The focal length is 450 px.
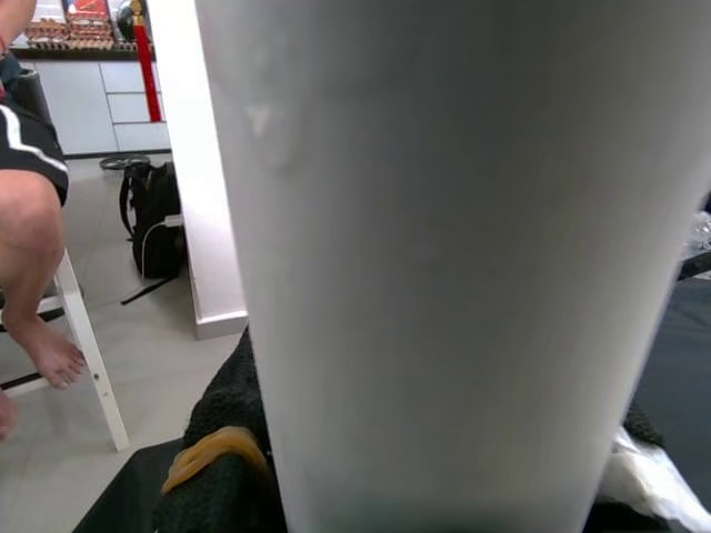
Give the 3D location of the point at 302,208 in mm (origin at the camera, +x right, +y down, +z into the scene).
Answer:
(-6, -6, 48)

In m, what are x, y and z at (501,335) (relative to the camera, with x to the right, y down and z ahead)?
(0.016, 0.008, 0.049)

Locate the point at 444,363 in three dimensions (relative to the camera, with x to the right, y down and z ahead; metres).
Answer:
(0.010, 0.011, 0.050)

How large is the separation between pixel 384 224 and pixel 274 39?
21mm

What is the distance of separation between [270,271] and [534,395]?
0.113 feet

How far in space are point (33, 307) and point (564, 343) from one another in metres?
1.047

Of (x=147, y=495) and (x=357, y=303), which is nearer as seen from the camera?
(x=357, y=303)

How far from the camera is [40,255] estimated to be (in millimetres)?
811

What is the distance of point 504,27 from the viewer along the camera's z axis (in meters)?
0.039

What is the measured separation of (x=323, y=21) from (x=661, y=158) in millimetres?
36

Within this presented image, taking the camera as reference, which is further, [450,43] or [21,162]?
[21,162]

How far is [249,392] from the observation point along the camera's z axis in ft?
0.226

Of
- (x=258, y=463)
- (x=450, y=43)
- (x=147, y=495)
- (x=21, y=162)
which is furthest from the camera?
(x=21, y=162)

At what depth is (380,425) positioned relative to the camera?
5.5 cm

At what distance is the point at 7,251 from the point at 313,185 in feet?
3.159

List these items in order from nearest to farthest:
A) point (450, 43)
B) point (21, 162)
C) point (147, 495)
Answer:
point (450, 43) < point (147, 495) < point (21, 162)

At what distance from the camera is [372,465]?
57mm

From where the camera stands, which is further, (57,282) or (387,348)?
(57,282)

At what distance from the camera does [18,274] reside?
2.675 ft

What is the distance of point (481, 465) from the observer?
0.056 meters

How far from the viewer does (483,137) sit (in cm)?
4.2

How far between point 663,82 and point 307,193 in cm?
3.6

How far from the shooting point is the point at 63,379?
3.038 ft
